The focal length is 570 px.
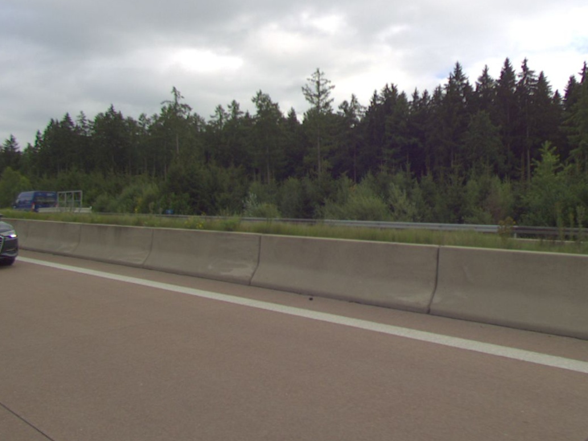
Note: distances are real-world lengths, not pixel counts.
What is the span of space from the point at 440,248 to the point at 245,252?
3.85m

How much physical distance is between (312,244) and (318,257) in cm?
23

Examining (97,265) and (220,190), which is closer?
(97,265)

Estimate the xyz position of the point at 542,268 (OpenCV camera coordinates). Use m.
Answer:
(2.69, 0.51, 5.94)

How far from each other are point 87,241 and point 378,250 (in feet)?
29.4

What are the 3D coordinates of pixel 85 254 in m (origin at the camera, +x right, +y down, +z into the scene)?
(-4.83, 0.76, 14.02)

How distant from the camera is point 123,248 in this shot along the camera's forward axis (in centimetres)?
1291

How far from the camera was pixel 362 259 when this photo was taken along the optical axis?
7.83 metres

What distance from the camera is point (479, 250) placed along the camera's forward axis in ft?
21.5

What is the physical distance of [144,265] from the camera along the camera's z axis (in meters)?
12.0

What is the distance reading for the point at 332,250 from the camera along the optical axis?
825cm

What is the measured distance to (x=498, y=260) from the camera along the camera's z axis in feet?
20.8

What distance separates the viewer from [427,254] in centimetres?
704

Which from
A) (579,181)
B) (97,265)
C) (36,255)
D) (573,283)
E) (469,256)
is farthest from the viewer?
(579,181)

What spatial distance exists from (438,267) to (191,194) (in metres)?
74.0

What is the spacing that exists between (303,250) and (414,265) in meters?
2.12

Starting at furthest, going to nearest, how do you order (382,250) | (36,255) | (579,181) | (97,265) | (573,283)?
(579,181) > (36,255) > (97,265) > (382,250) > (573,283)

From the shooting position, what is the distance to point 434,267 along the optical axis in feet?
22.7

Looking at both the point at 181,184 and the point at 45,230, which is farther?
the point at 181,184

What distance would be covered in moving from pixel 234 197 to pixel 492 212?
4138cm

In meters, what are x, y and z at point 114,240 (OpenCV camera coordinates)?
(-3.96, 0.41, 13.29)

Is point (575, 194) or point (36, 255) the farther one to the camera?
point (575, 194)

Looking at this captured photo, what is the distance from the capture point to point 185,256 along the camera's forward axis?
11082 mm
